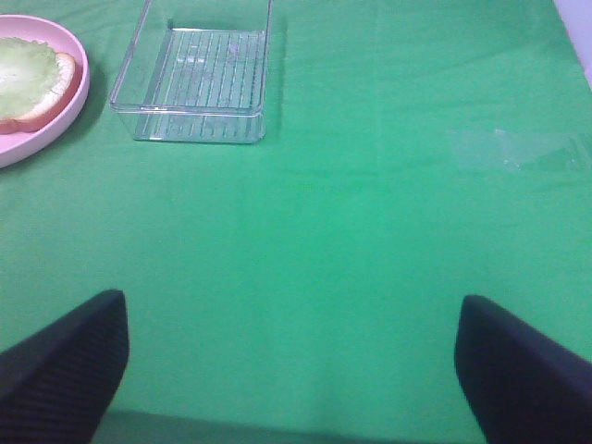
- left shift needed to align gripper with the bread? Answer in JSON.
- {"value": true}
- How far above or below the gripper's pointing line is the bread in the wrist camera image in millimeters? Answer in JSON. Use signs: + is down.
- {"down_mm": -6}
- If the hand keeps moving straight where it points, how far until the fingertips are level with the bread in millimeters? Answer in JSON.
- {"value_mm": 332}
